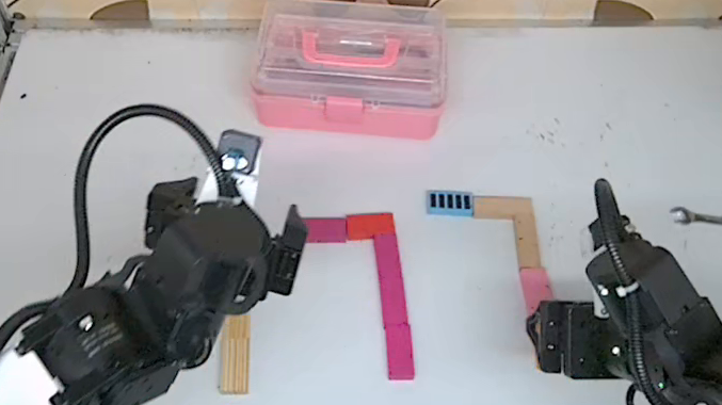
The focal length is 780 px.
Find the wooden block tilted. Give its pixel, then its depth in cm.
(236, 341), 89.8 cm
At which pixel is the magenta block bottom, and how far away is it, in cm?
(401, 358), 88.9 cm
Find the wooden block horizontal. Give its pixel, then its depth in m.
(517, 208), 1.020 m
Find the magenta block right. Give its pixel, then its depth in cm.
(392, 303), 92.9 cm
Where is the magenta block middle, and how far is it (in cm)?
(389, 264), 97.0 cm
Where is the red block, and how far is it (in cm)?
(364, 227), 99.3 cm
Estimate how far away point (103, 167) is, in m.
0.621
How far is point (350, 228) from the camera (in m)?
0.984
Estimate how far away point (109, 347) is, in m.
0.508
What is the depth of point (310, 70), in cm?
101.7
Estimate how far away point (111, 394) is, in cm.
50.0
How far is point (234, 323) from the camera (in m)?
0.907
